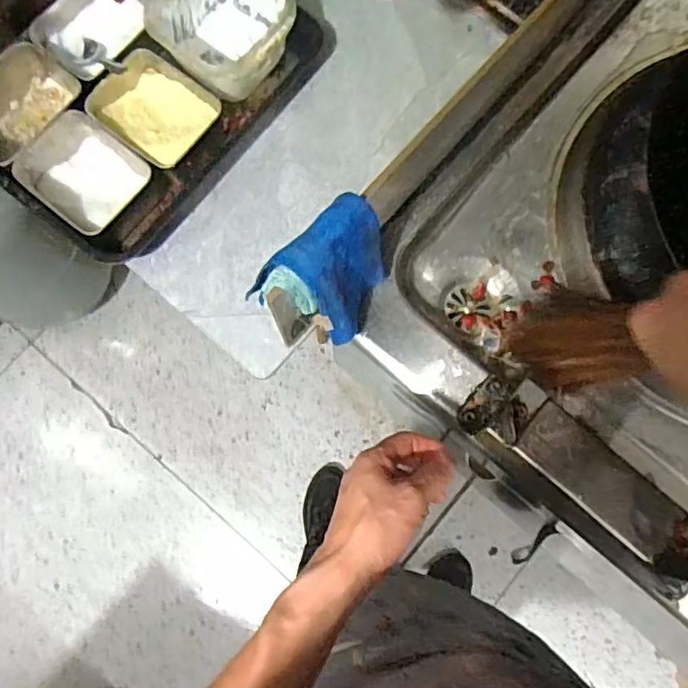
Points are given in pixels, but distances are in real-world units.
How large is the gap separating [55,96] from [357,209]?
0.496 m

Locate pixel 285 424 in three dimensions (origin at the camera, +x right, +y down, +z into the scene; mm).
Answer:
(-136, 189, 1373)

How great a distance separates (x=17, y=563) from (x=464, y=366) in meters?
1.201

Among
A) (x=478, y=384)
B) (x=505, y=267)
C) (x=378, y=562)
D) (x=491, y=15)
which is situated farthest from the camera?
(x=491, y=15)

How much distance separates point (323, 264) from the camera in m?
0.473

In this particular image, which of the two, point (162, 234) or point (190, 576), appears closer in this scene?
point (162, 234)

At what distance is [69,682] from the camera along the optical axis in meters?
1.242

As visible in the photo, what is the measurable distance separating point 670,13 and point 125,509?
1.318 meters

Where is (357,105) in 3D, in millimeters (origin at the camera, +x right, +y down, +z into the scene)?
(16, -295, 731)

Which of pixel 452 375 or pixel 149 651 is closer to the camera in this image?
pixel 452 375

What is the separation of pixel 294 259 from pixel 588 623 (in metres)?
1.183

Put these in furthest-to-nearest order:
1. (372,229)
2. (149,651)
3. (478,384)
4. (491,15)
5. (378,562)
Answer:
(149,651)
(491,15)
(478,384)
(372,229)
(378,562)

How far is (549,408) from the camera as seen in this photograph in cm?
53.4

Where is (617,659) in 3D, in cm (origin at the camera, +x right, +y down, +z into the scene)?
(57.9, 66.9, 123.4)

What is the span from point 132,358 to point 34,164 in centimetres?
79.1

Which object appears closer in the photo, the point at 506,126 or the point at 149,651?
the point at 506,126

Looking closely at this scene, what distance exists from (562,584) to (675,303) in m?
1.144

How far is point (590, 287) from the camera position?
0.627m

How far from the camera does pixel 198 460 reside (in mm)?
1349

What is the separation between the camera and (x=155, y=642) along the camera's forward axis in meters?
1.272

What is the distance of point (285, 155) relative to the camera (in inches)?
28.19

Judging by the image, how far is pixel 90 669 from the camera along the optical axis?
1.256 metres

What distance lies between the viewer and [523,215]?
0.658m
